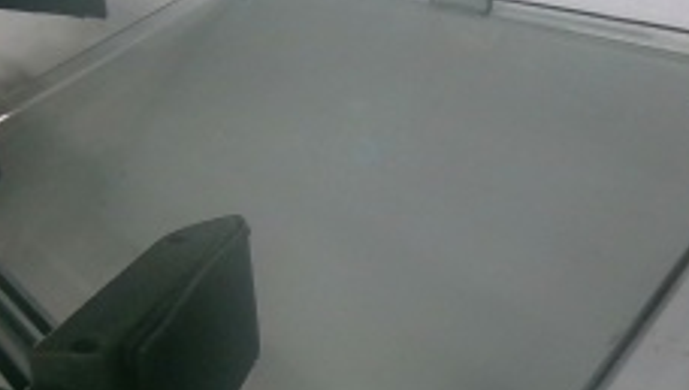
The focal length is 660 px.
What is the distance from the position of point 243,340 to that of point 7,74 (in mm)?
237

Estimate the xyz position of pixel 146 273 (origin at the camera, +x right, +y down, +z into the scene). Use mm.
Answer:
(-23, 9, 82)

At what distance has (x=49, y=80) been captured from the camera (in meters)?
0.265

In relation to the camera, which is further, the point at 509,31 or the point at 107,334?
the point at 509,31

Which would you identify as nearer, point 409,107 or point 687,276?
point 687,276

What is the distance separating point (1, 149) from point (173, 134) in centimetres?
8.1

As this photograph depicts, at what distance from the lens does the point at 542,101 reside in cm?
14.4

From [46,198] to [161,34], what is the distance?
0.067 metres

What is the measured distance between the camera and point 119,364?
6.5 cm

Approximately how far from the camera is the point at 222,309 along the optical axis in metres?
0.086

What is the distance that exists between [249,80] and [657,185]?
0.125m

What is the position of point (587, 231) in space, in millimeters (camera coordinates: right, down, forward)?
(47, 7, 121)

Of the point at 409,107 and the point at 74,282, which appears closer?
the point at 409,107

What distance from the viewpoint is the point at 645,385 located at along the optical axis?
0.100 m

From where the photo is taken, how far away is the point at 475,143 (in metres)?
0.147

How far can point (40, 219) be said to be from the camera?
0.215m

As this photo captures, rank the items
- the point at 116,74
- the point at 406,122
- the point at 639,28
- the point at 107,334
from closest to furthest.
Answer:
the point at 107,334 < the point at 639,28 < the point at 406,122 < the point at 116,74

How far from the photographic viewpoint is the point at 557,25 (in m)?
0.154

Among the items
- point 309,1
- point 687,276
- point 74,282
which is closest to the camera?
point 687,276

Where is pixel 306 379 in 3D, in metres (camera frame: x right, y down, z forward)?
(-0.007, 0.038, 0.136)

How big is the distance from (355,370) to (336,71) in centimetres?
8.8

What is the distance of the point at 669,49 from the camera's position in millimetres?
134

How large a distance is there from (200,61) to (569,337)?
15.4cm
